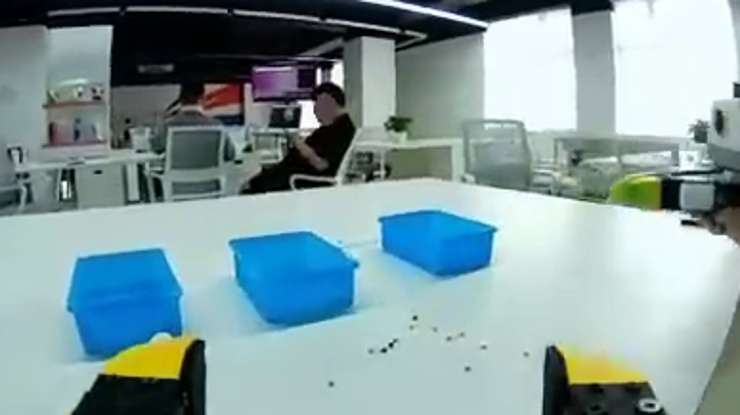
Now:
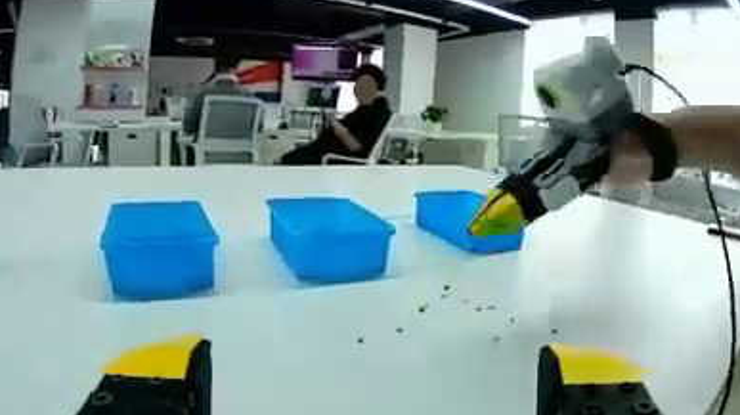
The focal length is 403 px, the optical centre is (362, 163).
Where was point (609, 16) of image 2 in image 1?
[565, 11]
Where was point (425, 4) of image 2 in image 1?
[381, 15]
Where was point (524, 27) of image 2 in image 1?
[482, 30]
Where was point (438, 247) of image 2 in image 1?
[406, 273]
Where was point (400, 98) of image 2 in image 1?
[362, 111]
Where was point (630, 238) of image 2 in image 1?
[603, 238]
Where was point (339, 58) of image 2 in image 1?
[298, 77]
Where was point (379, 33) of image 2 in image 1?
[338, 47]
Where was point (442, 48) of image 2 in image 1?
[401, 58]
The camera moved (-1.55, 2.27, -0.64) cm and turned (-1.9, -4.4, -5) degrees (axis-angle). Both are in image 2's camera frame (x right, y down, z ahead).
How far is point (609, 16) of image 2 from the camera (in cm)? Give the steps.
Same point in image 1: (565, 11)
Lens distortion: too large to triangulate
Estimated depth ≈ 366.7 cm
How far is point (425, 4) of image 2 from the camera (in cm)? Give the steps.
Same point in image 1: (381, 15)
Lens distortion: too large to triangulate
Estimated depth ≈ 457.3 cm
